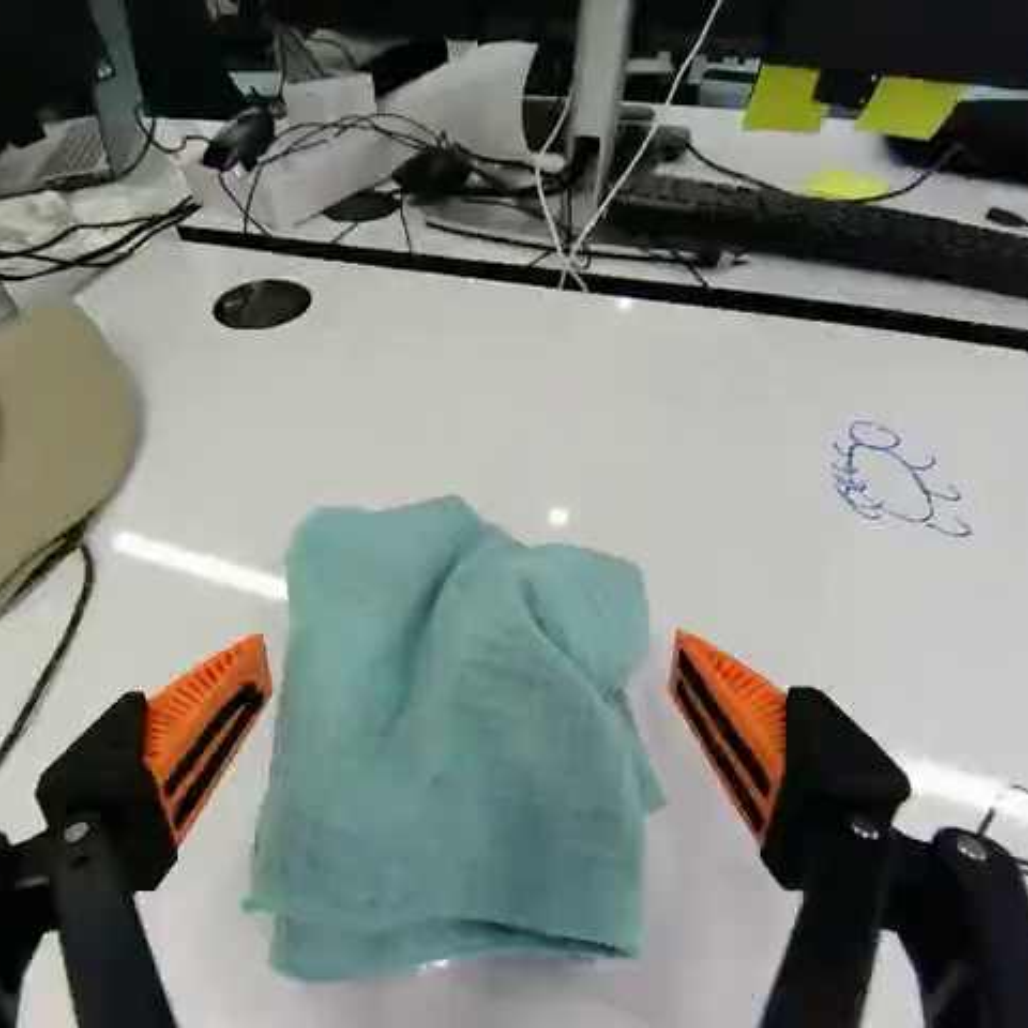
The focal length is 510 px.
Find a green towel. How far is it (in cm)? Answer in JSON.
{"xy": [455, 737], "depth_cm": 18.2}
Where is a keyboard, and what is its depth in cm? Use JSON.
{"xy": [829, 232], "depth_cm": 47.4}
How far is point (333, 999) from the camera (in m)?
0.179
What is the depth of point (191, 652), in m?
0.261
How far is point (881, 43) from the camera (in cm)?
40.3
